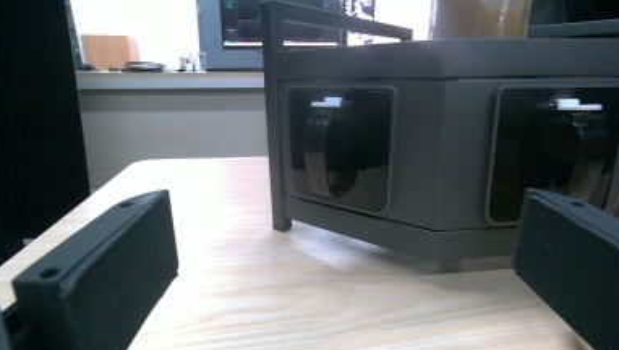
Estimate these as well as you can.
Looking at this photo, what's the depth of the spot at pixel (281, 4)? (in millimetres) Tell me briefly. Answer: Depth: 226 millimetres.
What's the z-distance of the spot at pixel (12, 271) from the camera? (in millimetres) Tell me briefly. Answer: The spot at pixel (12, 271) sits about 208 millimetres away.
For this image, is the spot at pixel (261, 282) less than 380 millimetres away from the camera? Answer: Yes
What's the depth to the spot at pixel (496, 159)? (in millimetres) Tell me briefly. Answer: That's 185 millimetres.
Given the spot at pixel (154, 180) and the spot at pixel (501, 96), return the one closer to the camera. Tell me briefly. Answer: The spot at pixel (501, 96), it seems.
